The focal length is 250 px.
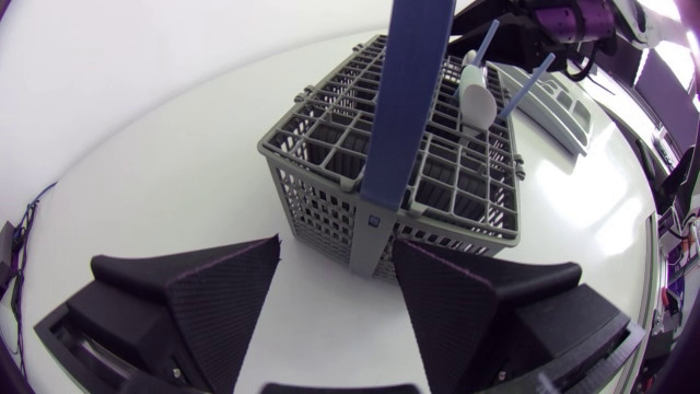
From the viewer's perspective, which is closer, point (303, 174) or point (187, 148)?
point (303, 174)

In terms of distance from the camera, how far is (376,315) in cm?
18.1

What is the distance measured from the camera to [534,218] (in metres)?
0.235

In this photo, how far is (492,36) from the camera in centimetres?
15.2

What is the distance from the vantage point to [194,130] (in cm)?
32.4

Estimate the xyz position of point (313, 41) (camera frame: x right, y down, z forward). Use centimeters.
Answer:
(-6.4, -33.2, 53.3)

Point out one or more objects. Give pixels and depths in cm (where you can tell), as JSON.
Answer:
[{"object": "basket wall", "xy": [327, 213], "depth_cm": 15.1}, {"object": "white spoon", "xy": [475, 93]}]

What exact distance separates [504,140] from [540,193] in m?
0.205

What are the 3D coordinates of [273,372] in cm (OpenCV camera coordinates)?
(-5.2, 15.4, 14.8)

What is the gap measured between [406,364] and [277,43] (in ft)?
1.935

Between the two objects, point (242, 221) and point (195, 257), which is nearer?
point (195, 257)

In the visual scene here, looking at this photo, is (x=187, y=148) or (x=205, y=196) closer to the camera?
(x=205, y=196)

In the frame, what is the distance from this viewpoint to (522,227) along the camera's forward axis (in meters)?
0.229

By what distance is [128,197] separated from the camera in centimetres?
24.6

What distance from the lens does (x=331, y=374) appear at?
0.489ft

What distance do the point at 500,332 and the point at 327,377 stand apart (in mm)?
168

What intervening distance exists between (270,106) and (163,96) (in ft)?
0.838

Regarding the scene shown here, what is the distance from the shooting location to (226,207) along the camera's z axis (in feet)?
0.803
